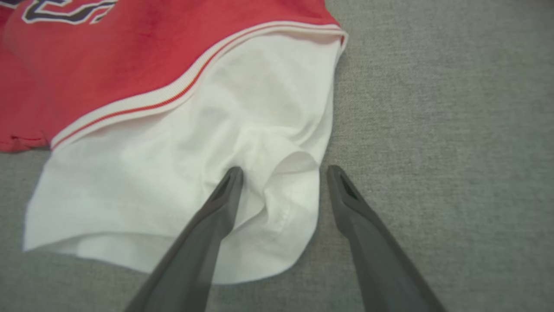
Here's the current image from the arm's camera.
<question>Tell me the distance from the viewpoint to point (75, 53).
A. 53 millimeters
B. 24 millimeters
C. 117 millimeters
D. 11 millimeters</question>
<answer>C</answer>
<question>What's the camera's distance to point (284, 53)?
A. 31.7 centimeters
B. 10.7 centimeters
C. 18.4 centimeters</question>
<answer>B</answer>
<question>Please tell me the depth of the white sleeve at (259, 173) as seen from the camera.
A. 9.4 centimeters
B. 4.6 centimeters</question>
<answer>A</answer>
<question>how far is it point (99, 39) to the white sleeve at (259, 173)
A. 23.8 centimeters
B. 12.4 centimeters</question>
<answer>B</answer>
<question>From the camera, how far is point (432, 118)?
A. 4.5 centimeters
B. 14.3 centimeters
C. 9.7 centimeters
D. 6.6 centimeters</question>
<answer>C</answer>
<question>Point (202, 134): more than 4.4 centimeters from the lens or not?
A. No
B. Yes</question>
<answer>B</answer>
